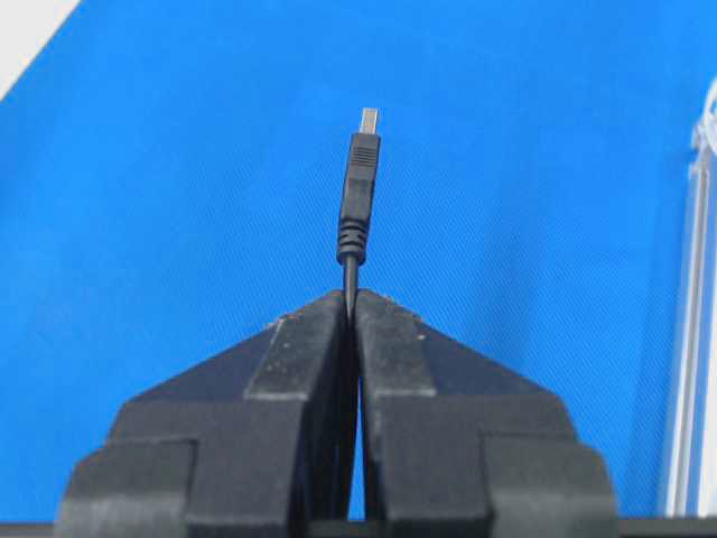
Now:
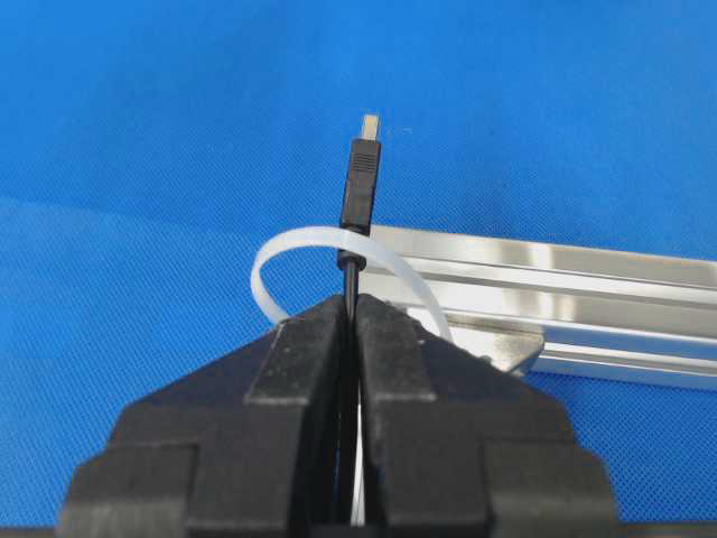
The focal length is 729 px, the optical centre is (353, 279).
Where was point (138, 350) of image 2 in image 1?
[531, 145]
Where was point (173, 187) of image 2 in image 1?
[548, 33]
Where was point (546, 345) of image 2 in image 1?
out of view
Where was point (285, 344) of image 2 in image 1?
on the gripper
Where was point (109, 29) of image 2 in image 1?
out of view
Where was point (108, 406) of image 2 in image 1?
[511, 179]
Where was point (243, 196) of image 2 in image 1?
[608, 48]
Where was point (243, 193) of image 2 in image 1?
[607, 45]
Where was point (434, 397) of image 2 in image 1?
on the gripper
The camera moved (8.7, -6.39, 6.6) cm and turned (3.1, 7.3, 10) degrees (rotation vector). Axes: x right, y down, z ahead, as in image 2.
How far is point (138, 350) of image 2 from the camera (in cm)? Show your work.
Same point in image 1: (531, 145)
Lens distortion: small
With the camera's turn undone = (531, 145) rotated by (-3.1, -7.3, -10) degrees = (413, 168)
Disparity in x = 413 - 138 = 275 px
Pixels from centre = 413 - 353 = 60 px
Depth = (focal length * move right - pixels from centre * move ahead) / disparity = (729 * 8.7 - 60 * 6.6) / 275 = (6342.3 - 396) / 275 = 5946.3 / 275 = 21.6 cm
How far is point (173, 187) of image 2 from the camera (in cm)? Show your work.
Same point in image 1: (548, 33)
Lens distortion: small
With the camera's turn undone = (548, 33) rotated by (-3.1, -7.3, -10) degrees = (409, 60)
Disparity in x = 409 - 173 = 236 px
Pixels from centre = 409 - 353 = 56 px
Depth = (focal length * move right - pixels from centre * move ahead) / disparity = (729 * 8.7 - 56 * 6.6) / 236 = (6342.3 - 369.6) / 236 = 5972.7 / 236 = 25.3 cm
